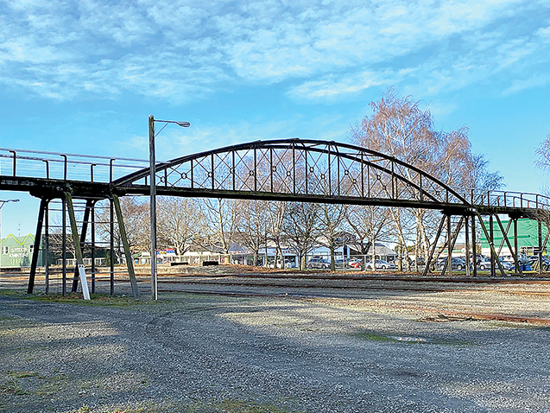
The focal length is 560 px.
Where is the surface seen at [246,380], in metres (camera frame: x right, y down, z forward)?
(-0.37, 2.28, 7.35)

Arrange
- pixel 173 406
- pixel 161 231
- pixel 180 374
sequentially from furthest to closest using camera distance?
pixel 161 231 → pixel 180 374 → pixel 173 406

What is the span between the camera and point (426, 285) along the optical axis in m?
27.5

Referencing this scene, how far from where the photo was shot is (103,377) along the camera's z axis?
7554 millimetres

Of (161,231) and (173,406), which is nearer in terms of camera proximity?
(173,406)

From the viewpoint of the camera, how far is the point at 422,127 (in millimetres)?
45034

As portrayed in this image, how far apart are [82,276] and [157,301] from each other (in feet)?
12.4

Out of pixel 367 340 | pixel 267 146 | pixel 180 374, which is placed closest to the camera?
pixel 180 374

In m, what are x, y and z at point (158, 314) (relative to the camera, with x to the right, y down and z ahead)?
(-3.17, 2.94, 15.20)

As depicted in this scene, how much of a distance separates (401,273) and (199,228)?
102 feet

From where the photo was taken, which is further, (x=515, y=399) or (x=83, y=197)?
(x=83, y=197)

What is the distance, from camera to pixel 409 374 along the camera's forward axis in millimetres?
7588

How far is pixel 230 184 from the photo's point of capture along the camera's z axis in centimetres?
5588

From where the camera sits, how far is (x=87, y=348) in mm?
9818

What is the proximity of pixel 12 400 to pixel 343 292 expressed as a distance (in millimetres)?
18772

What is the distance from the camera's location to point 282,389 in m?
6.88

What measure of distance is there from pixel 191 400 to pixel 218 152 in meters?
25.1

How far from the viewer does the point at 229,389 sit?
6895mm

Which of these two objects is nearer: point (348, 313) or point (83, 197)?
point (348, 313)

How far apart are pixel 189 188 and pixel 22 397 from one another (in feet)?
68.2

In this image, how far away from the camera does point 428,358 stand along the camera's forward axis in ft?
28.8

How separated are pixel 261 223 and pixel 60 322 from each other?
139ft

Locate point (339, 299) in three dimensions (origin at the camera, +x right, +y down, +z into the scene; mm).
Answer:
(2313, 3317, 20028)
